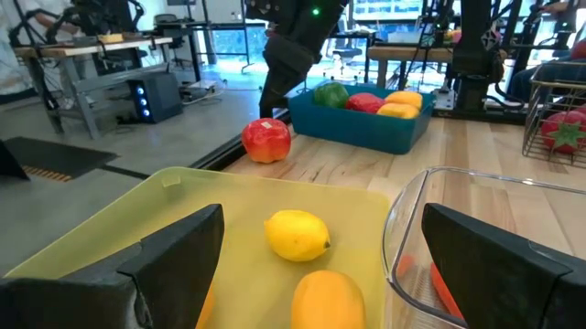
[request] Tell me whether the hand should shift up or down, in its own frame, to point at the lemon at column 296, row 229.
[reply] Down.
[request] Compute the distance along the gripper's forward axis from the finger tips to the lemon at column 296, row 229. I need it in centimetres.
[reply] Around 14.2 cm.
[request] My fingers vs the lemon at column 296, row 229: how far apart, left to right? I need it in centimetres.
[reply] Left by 1.0 cm.
